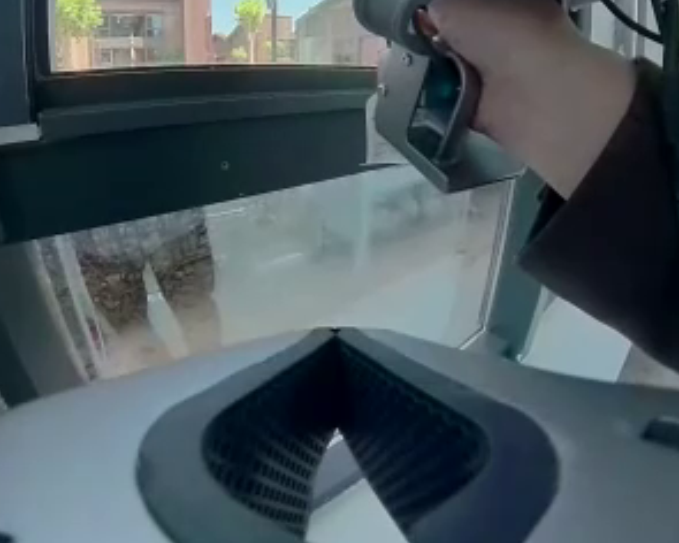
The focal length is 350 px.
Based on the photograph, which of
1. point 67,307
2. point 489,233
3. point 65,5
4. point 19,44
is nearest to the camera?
point 19,44

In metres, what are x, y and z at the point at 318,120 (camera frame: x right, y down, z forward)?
(-0.018, -0.129, 0.280)

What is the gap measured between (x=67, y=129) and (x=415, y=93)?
202 mm

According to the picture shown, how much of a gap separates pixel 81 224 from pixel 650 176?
1.006 feet

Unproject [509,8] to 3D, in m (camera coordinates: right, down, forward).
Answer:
(0.066, -0.093, 0.097)

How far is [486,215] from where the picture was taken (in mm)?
759

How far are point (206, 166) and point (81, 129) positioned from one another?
0.304 feet

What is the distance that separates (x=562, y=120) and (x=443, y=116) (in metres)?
0.05

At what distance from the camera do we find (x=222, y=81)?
22.5 cm

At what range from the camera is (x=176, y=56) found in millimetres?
238

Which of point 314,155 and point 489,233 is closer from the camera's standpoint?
point 314,155

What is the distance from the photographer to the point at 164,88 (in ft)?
0.67

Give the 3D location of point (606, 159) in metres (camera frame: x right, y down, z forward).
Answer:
(0.093, -0.033, 0.100)

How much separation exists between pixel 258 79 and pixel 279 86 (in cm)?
1.9

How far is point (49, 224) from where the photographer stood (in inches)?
7.70

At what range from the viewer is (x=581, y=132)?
10.6cm

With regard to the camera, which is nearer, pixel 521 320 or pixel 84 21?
pixel 84 21

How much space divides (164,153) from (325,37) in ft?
0.73

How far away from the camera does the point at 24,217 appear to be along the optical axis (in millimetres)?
183

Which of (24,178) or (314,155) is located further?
(314,155)

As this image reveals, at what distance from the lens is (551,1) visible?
9.7cm

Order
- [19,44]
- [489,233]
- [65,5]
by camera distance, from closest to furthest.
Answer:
[19,44] < [65,5] < [489,233]

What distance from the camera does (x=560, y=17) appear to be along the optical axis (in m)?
0.10
